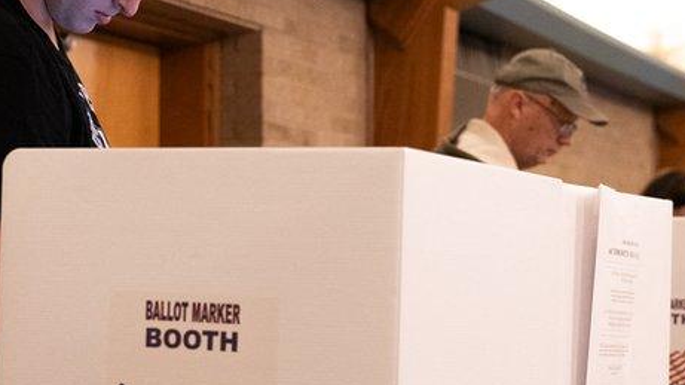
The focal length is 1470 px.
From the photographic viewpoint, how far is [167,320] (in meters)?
1.07

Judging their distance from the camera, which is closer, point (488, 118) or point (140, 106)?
point (488, 118)

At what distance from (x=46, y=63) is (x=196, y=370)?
48 cm

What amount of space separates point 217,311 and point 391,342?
0.14 m

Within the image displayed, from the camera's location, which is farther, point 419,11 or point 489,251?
point 419,11

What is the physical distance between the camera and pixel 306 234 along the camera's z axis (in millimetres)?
1016

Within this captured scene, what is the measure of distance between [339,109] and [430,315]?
4471 mm

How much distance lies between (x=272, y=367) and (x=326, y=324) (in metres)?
0.05

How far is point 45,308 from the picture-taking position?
1125 millimetres

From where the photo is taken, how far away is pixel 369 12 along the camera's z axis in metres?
5.69

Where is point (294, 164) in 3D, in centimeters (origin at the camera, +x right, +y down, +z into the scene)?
(-3, -2, 103)

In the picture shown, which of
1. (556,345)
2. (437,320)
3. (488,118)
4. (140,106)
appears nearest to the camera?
(437,320)

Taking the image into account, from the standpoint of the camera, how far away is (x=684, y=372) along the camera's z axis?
2072 mm

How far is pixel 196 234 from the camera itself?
1060 millimetres

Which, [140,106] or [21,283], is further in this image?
[140,106]

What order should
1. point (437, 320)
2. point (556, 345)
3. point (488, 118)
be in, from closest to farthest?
point (437, 320)
point (556, 345)
point (488, 118)

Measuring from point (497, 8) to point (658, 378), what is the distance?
464cm

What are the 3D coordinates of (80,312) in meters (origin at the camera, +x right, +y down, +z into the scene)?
(-0.20, 0.09, 1.11)

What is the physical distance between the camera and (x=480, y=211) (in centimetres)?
110

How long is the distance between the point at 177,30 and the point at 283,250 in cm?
395

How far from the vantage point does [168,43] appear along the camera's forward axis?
5.07 metres

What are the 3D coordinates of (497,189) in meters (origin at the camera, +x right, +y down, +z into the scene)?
(0.12, 0.00, 1.13)

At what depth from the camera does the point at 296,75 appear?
5225 millimetres
